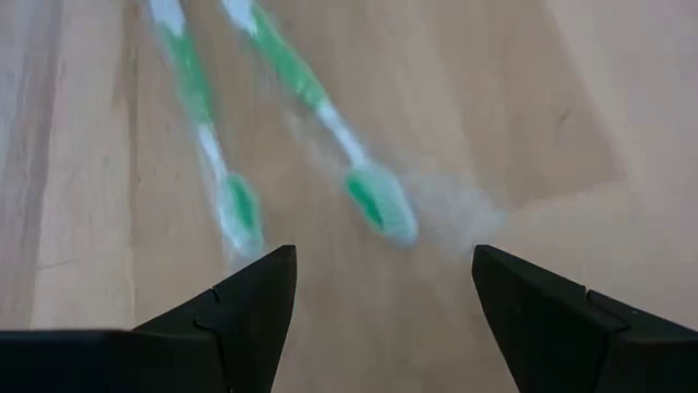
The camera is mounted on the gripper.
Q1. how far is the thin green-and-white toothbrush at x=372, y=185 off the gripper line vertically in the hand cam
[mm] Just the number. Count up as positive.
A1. 13

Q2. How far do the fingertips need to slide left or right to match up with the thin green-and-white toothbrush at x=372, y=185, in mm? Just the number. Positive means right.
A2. -2

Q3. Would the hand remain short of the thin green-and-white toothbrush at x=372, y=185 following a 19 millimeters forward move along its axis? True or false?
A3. True.

